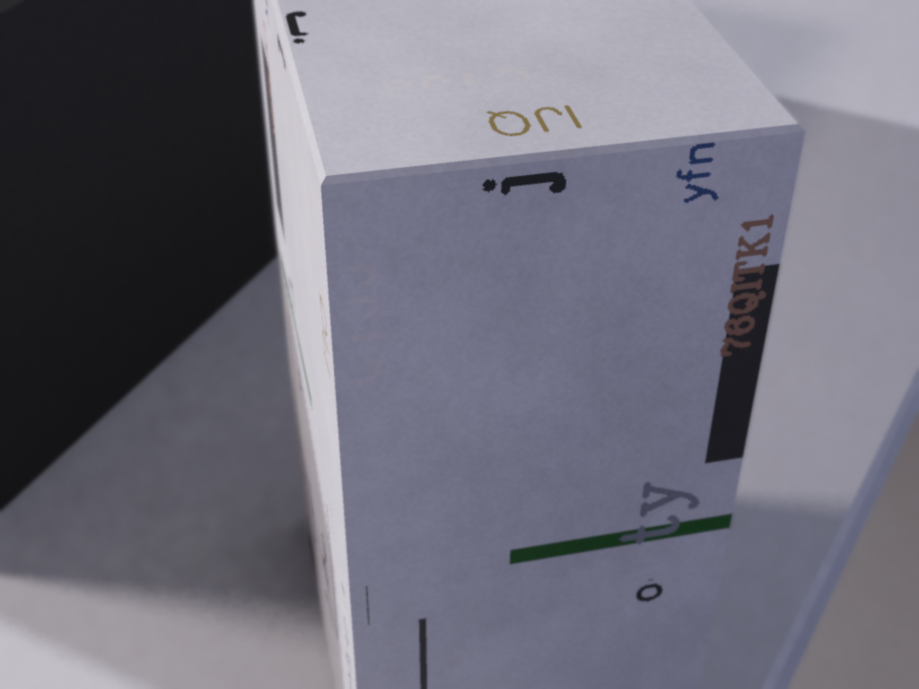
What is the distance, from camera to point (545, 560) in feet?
0.694

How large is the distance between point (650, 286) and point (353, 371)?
0.043 meters

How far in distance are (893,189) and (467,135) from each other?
328 mm

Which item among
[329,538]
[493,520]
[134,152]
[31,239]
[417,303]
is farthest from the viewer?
[134,152]

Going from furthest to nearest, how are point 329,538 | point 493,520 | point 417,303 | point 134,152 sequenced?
1. point 134,152
2. point 329,538
3. point 493,520
4. point 417,303

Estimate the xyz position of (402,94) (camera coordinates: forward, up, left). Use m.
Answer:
(0.177, 0.034, 0.008)

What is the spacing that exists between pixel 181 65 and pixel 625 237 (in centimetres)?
20.7

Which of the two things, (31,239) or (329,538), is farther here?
(31,239)

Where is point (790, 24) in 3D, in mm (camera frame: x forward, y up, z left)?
(563, 137, -142)

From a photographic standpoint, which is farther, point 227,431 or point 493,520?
point 227,431

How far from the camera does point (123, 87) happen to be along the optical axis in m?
0.329

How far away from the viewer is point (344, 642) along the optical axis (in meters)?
0.237

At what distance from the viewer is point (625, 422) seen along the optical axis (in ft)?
0.644

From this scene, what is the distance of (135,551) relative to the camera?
0.324 metres

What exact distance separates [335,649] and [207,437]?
103 millimetres

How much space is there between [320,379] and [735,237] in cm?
6.8

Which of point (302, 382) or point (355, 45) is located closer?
point (355, 45)

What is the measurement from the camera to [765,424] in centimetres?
36.2

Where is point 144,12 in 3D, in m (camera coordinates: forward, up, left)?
(0.328, 0.083, 0.079)

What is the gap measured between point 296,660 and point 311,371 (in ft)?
0.329

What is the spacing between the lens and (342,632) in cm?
23.8

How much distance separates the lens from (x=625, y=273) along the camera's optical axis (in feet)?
0.587

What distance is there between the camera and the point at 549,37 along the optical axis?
191 millimetres
